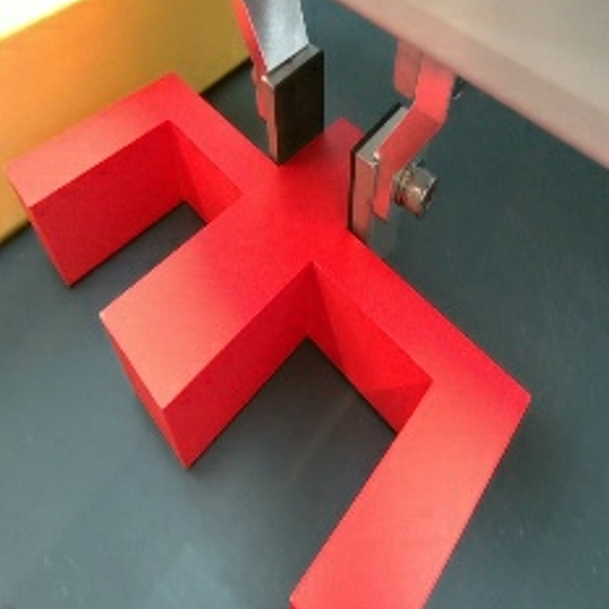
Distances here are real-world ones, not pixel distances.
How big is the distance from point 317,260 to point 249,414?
4.3 centimetres

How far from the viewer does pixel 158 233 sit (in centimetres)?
17.3

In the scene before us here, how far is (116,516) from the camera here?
0.116 metres

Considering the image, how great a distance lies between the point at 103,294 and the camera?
0.495 ft

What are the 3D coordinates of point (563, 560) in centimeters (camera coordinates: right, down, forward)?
(7.4, 5.5, 11.5)

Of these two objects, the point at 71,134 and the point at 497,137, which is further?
the point at 497,137

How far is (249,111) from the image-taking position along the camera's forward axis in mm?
206

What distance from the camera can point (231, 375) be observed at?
0.404 ft

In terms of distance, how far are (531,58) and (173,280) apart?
0.329 ft

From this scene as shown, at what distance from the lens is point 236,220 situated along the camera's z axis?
137 mm

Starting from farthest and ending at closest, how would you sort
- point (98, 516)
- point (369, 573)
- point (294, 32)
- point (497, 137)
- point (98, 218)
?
point (497, 137), point (98, 218), point (294, 32), point (98, 516), point (369, 573)

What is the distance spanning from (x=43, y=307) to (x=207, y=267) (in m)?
0.067

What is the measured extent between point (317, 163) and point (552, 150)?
135 mm

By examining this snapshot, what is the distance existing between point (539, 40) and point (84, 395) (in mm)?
138

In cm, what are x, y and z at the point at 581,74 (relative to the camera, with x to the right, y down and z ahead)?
(4.0, -2.5, 5.7)

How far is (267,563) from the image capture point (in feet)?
0.367

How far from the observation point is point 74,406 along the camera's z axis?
130mm

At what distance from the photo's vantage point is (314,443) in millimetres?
128

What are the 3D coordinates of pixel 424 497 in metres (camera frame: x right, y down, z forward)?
(0.028, 0.034, 0.096)

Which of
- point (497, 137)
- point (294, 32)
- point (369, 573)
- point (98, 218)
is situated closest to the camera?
point (369, 573)

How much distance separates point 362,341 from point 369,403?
18 mm

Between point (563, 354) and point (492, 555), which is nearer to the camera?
point (492, 555)

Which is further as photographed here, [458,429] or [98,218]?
[98,218]
